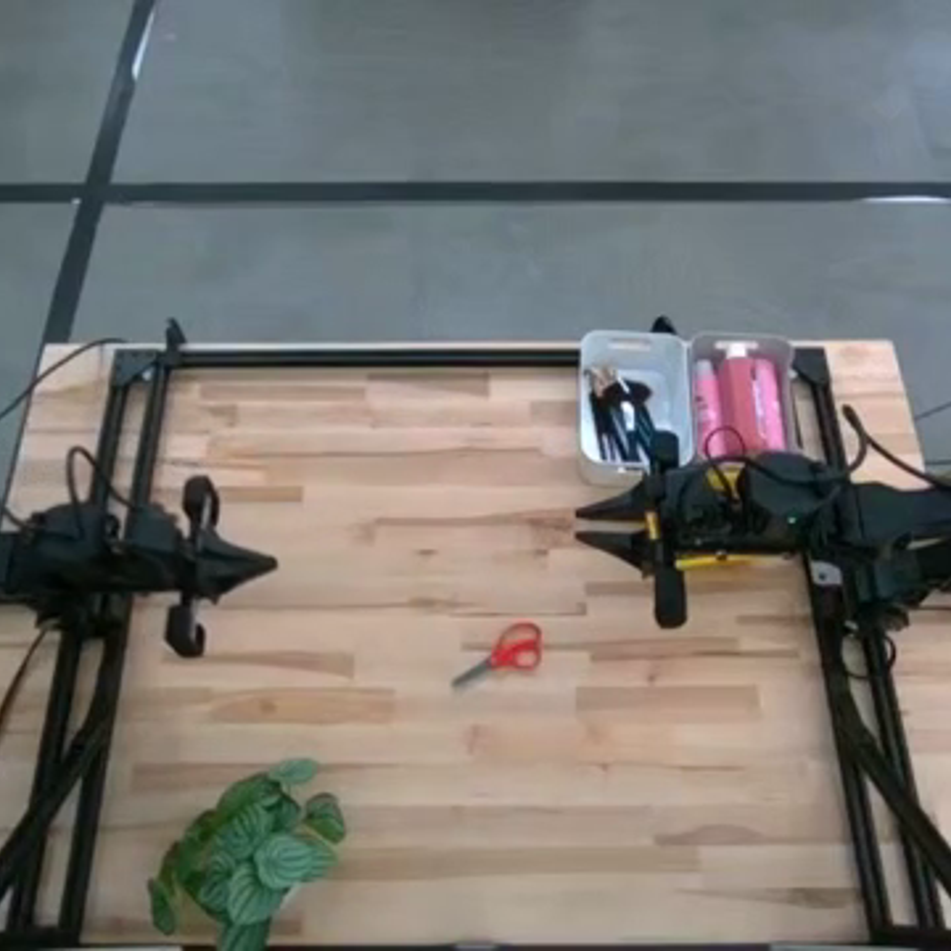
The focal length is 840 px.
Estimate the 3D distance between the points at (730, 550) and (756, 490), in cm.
9.5
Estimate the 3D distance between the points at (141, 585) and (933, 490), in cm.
75.9
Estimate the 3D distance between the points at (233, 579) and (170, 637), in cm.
9.5
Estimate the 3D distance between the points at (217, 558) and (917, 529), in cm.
67.3
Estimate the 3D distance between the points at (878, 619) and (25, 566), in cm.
89.4
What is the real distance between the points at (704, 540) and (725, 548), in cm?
5.6
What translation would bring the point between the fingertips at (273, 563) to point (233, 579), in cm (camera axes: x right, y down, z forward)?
-4.1, 1.6, -0.3
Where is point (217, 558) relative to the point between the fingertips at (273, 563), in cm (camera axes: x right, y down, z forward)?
-5.8, -0.6, 0.0
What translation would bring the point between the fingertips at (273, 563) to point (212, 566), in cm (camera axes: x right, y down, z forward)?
-5.7, 0.0, -2.5
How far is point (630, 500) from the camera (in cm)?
81.7
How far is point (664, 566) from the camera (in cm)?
76.2
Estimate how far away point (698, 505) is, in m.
0.732
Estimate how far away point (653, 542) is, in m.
0.792
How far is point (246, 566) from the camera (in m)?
0.872
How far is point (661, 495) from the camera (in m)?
0.810
